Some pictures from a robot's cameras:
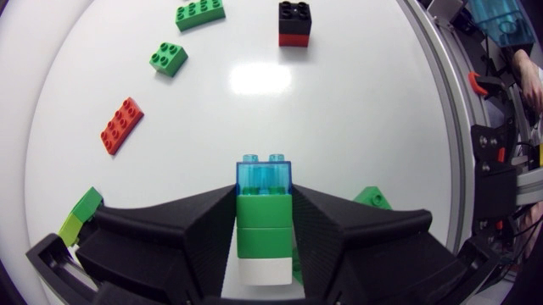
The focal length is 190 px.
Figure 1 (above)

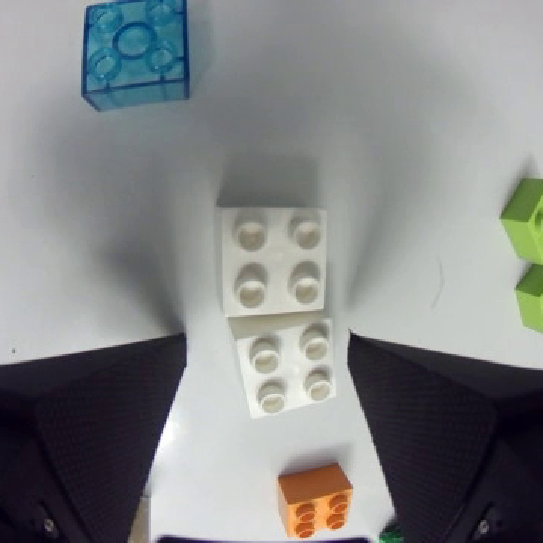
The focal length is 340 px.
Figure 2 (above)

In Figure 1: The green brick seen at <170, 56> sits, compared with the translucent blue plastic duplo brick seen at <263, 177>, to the left in the photo.
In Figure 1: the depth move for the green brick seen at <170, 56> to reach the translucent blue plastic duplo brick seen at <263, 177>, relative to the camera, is closer
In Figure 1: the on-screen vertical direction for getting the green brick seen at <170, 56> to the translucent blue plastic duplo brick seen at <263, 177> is down
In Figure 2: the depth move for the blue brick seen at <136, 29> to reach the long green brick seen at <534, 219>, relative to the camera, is farther
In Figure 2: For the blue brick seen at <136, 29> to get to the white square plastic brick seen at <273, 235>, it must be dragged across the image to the right.
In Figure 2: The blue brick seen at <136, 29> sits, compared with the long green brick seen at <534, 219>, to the left in the photo.
